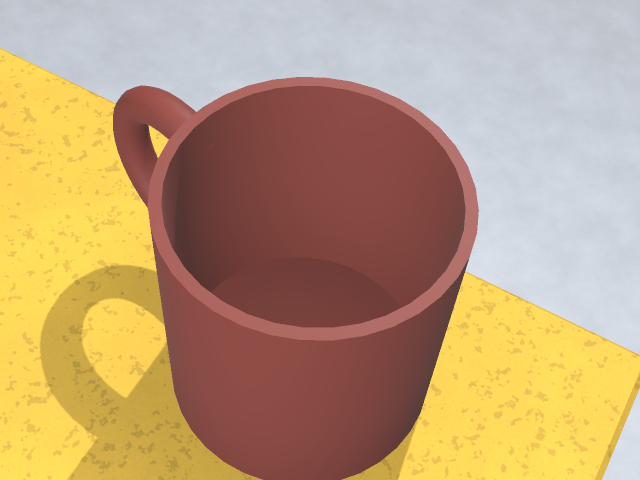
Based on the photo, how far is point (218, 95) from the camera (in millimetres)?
1450

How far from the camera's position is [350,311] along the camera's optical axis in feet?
0.967

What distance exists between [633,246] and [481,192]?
21.5cm

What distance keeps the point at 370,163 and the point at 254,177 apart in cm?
3.2

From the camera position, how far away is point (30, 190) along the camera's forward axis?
319mm

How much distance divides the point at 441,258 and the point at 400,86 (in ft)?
4.109

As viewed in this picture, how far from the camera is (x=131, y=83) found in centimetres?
145.4

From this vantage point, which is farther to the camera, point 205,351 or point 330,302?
point 330,302

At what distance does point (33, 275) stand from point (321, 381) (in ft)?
0.401

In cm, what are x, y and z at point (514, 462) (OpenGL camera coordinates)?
(5.4, -6.2, -27.4)

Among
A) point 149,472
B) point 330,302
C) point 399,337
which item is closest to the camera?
point 399,337

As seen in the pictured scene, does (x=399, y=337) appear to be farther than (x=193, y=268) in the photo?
No

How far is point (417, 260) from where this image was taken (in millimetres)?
273

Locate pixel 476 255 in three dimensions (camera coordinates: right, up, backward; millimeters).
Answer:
(207, -20, -1310)

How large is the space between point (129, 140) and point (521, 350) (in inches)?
5.09

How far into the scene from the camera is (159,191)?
222 mm

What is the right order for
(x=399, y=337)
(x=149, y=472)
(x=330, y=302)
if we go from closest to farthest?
(x=399, y=337) < (x=149, y=472) < (x=330, y=302)

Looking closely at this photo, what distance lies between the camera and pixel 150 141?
0.281 m

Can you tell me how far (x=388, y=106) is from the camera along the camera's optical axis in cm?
24.2

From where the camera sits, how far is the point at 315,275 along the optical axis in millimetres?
301

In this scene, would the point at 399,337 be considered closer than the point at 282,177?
Yes

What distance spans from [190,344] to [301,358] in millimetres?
32

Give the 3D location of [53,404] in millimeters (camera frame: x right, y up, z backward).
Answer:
(-74, -46, -277)
